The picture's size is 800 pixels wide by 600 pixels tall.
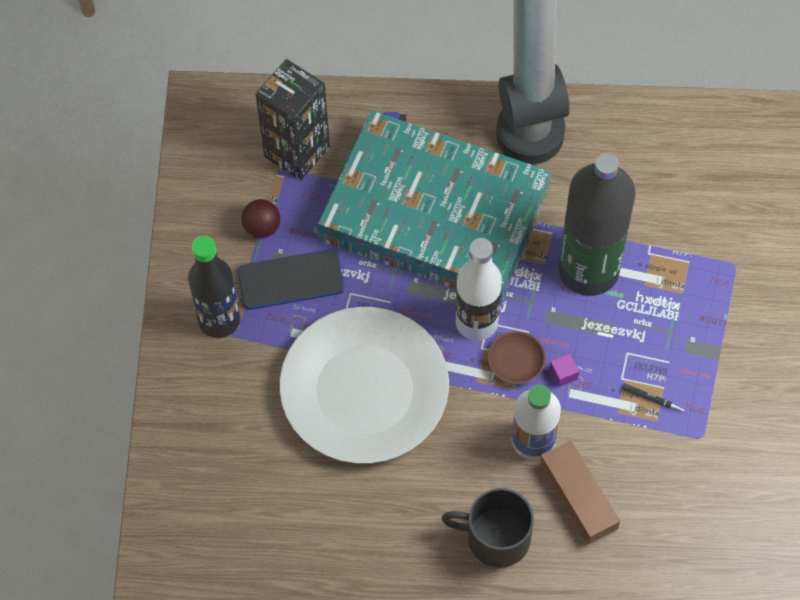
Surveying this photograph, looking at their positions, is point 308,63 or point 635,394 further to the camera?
point 308,63

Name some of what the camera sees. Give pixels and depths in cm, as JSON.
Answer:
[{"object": "bottle", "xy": [478, 293], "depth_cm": 274.2}]

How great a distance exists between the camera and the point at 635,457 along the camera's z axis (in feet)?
9.185

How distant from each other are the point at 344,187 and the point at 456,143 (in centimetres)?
17.6

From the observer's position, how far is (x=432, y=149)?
9.650 feet

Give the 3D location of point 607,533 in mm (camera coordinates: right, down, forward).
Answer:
(279, 314, 2746)

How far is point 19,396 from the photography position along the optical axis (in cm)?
381.9

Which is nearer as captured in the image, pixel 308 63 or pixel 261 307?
pixel 261 307

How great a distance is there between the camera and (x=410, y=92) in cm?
304.8

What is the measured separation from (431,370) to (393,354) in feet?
0.203

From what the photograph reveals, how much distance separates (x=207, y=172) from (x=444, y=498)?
611 mm

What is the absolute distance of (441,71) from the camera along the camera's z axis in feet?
13.484

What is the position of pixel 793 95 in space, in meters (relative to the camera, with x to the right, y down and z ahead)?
(0.585, -0.304, 3.039)

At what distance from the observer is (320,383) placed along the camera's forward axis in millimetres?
2845

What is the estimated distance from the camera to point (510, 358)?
2858 millimetres

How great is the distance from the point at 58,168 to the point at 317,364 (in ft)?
4.405

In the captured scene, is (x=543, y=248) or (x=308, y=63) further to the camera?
(x=308, y=63)

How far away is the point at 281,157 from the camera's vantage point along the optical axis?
116.54 inches
